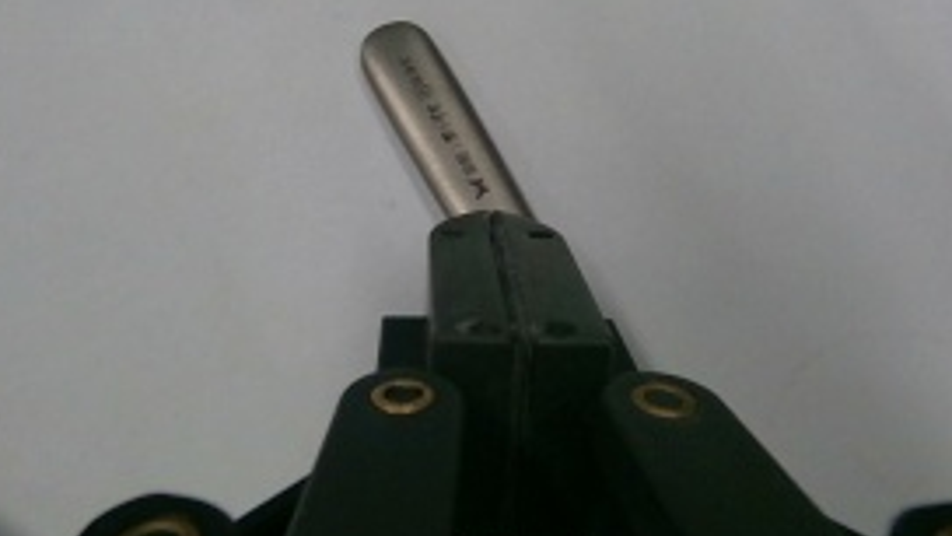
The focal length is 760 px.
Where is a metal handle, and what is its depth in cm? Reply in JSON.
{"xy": [435, 120], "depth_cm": 12.6}
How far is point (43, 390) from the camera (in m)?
0.113
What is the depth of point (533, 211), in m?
0.118
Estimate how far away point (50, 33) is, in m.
0.142
